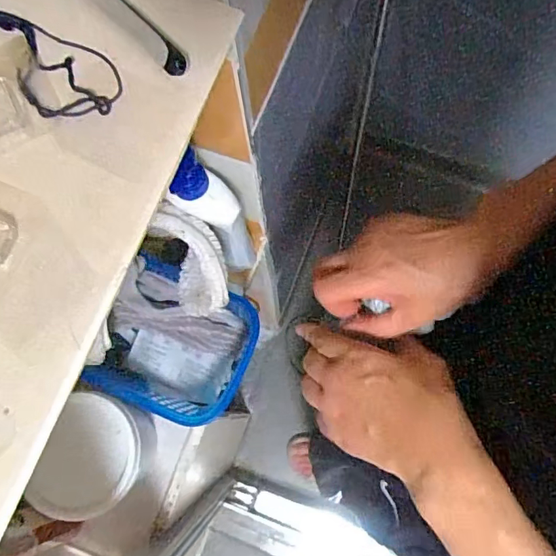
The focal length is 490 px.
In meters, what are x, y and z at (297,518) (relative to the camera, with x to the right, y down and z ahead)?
(0.048, 0.579, 1.170)

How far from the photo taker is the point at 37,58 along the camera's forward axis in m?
0.282

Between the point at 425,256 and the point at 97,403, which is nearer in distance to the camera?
the point at 425,256

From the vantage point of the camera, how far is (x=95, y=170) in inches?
10.50

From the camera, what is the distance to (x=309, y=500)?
117.8 cm

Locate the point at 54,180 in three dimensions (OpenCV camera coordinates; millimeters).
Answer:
(-118, -52, 266)

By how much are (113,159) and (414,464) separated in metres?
0.257

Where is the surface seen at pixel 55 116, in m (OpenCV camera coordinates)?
(-0.121, -0.088, 0.274)

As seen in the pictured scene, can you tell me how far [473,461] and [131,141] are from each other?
0.275m

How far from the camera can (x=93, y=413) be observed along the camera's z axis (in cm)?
51.4

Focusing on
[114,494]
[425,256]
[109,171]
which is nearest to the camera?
[109,171]

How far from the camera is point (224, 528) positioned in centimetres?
120.6

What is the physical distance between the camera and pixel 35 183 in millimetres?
267

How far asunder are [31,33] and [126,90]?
0.067 metres

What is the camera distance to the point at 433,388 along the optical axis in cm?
33.7

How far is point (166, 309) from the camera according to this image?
58.1 centimetres

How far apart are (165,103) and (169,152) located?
3.1cm

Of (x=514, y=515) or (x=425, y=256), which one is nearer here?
(x=514, y=515)

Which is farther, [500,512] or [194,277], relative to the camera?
[194,277]

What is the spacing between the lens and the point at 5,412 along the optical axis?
23.5cm

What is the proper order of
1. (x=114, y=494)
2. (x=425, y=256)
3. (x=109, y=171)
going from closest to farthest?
1. (x=109, y=171)
2. (x=425, y=256)
3. (x=114, y=494)

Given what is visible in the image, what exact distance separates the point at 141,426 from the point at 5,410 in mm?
384

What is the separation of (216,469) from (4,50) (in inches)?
44.22
